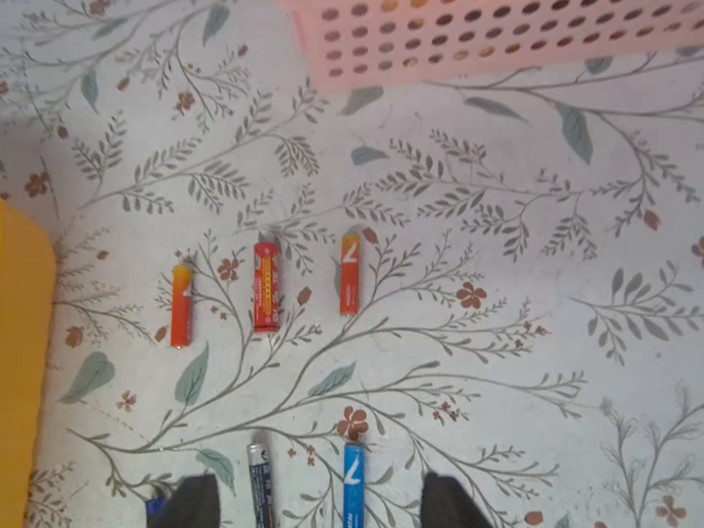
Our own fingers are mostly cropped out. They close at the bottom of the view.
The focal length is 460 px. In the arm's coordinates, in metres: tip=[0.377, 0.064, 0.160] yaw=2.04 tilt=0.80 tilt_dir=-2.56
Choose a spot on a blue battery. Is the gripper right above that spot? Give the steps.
Blue battery: at (353, 459)
Spot straight below the gripper: (351, 451)
Error right in the image ≈ 0.001 m
Error up in the image ≈ -0.003 m
Image right, in the arm's axes = (cos(yaw), sin(yaw)) = (cos(2.04), sin(2.04)) = (-0.452, 0.892)
Image up, in the arm's axes = (-sin(yaw), cos(yaw)) = (-0.892, -0.452)
Move = error right · image right + error up · image up = 0.001 · (-0.452, 0.892) + (-0.003) · (-0.892, -0.452) = (0.002, 0.002) m
New position = tip + move = (0.377, 0.064) + (0.002, 0.002) = (0.379, 0.066) m
Length of the move = √(0.002² + 0.002²) = 0.003 m
Lined up (within 0.02 m)? 0.003 < 0.02, so yes
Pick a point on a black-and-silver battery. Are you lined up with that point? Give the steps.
Black-and-silver battery: at (257, 453)
Spot straight below the gripper: (351, 451)
Error right in the image ≈ -0.047 m
Error up in the image ≈ -0.001 m
Image right, in the arm's axes = (cos(yaw), sin(yaw)) = (cos(2.04), sin(2.04)) = (-0.452, 0.892)
Image up, in the arm's axes = (-sin(yaw), cos(yaw)) = (-0.892, -0.452)
Move = error right · image right + error up · image up = -0.047 · (-0.452, 0.892) + (-0.001) · (-0.892, -0.452) = (0.022, -0.041) m
New position = tip + move = (0.377, 0.064) + (0.022, -0.041) = (0.399, 0.023) m
Length of the move = √(0.022² + (-0.041)²) = 0.047 m
Lined up (within 0.02 m)? 0.047 ≥ 0.02, so no
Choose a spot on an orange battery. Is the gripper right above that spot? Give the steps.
Orange battery: at (348, 240)
Spot straight below the gripper: (351, 451)
Error right in the image ≈ 0.001 m
Error up in the image ≈ 0.105 m
Image right, in the arm's axes = (cos(yaw), sin(yaw)) = (cos(2.04), sin(2.04)) = (-0.452, 0.892)
Image up, in the arm's axes = (-sin(yaw), cos(yaw)) = (-0.892, -0.452)
Move = error right · image right + error up · image up = 0.001 · (-0.452, 0.892) + 0.105 · (-0.892, -0.452) = (-0.094, -0.047) m
New position = tip + move = (0.377, 0.064) + (-0.094, -0.047) = (0.283, 0.017) m
Length of the move = √((-0.094)² + (-0.047)²) = 0.105 m
Lined up (within 0.02 m)? 0.105 ≥ 0.02, so no
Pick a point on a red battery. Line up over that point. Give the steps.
Red battery: at (266, 251)
Spot straight below the gripper: (351, 451)
Error right in the image ≈ -0.046 m
Error up in the image ≈ 0.099 m
Image right, in the arm's axes = (cos(yaw), sin(yaw)) = (cos(2.04), sin(2.04)) = (-0.452, 0.892)
Image up, in the arm's axes = (-sin(yaw), cos(yaw)) = (-0.892, -0.452)
Move = error right · image right + error up · image up = -0.046 · (-0.452, 0.892) + 0.099 · (-0.892, -0.452) = (-0.068, -0.086) m
New position = tip + move = (0.377, 0.064) + (-0.068, -0.086) = (0.309, -0.022) m
Length of the move = √((-0.068)² + (-0.086)²) = 0.110 m
Already lined up (within 0.02 m)? 0.110 ≥ 0.02, so no
